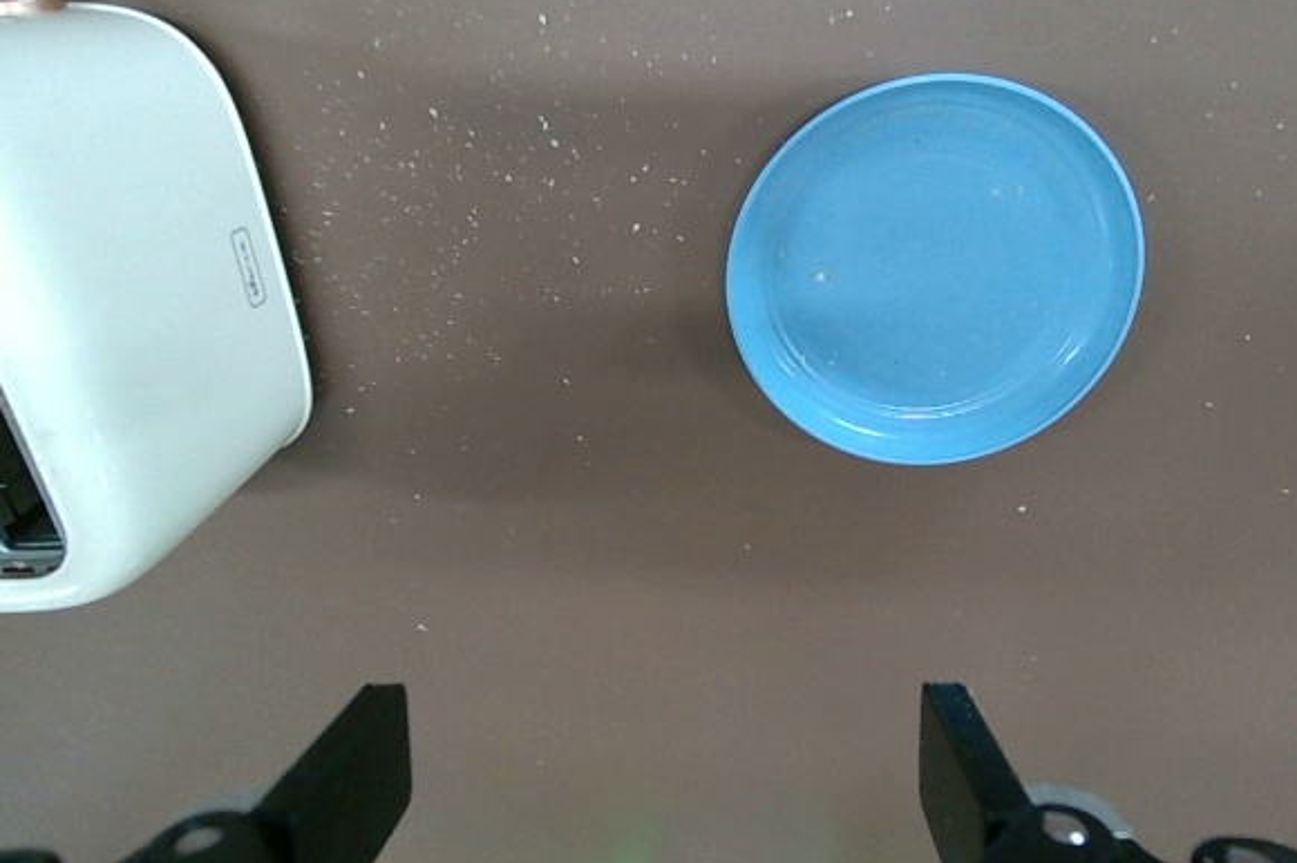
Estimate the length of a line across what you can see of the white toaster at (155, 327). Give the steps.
Actual span ≈ 23.8 cm
Edge pixels: (155, 19), (155, 562)
Span in pixels = 562 - 19 = 543 px
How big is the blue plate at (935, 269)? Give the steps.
Actual span ≈ 19.6 cm
Edge pixels: (789, 414), (1083, 120)
Span in pixels = sqrt((1083 - 789)^2 + (414 - 120)^2) = 416 px
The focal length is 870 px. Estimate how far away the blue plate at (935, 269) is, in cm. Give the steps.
Depth = focal length * actual span / span in pixels = 870 * 19.6 / 416 = 41.0 cm
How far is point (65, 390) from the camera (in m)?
0.308
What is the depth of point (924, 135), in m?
0.402
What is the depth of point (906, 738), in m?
0.579
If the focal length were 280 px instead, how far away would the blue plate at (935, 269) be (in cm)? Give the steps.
Depth = focal length * actual span / span in pixels = 280 * 19.6 / 416 = 13.2 cm
